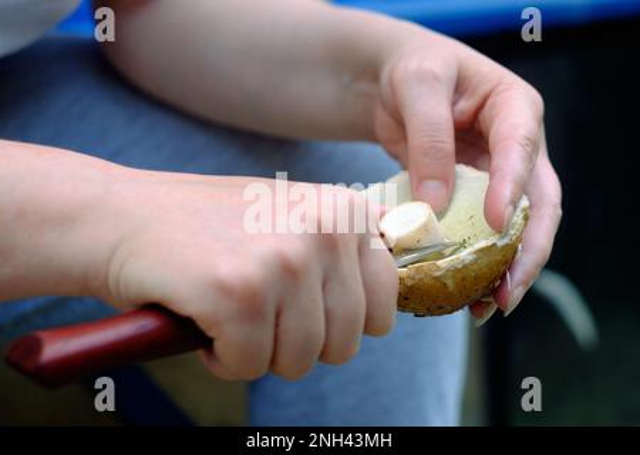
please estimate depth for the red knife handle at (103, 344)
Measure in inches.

Around 20.5 in

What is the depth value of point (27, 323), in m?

Around 0.764 m

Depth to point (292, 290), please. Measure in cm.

Around 56.1 cm

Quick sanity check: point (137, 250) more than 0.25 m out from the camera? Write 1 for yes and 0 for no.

1

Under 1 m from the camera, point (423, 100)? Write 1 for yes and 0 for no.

1

